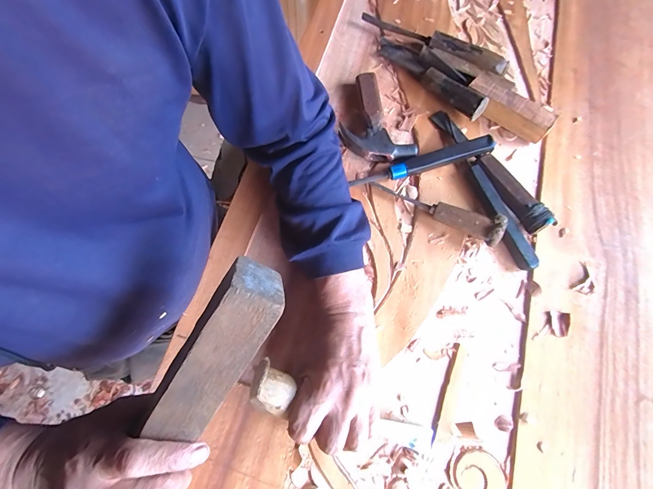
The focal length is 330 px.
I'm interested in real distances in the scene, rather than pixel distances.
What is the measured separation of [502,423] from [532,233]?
234 millimetres

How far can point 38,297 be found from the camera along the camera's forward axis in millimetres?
231

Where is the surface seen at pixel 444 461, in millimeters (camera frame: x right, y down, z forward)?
(127, 234, 352)

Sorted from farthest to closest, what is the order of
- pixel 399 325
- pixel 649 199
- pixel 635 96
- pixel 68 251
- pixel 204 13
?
pixel 635 96 → pixel 649 199 → pixel 399 325 → pixel 68 251 → pixel 204 13

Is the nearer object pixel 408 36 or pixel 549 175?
pixel 549 175

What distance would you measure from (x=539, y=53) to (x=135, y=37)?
2.013 feet

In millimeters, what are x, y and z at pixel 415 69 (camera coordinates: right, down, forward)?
(140, -275, 514)

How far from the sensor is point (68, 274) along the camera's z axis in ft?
0.776

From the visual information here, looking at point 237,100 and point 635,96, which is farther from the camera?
point 635,96

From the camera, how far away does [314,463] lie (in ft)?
1.148

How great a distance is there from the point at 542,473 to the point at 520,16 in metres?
0.682

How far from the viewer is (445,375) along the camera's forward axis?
38.1 centimetres

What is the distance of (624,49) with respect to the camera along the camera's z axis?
535mm

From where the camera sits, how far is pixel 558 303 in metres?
0.405

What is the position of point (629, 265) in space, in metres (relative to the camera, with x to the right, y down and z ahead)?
(0.390, 0.027, 0.421)

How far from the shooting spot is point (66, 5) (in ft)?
0.507

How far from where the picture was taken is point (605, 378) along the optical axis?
1.238 feet

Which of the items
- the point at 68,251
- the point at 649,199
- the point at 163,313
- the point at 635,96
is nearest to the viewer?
the point at 68,251

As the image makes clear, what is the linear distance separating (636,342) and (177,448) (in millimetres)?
503

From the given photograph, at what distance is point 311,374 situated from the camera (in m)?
0.314

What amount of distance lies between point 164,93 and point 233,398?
31.2cm

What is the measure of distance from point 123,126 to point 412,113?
401 millimetres

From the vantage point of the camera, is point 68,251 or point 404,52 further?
point 404,52
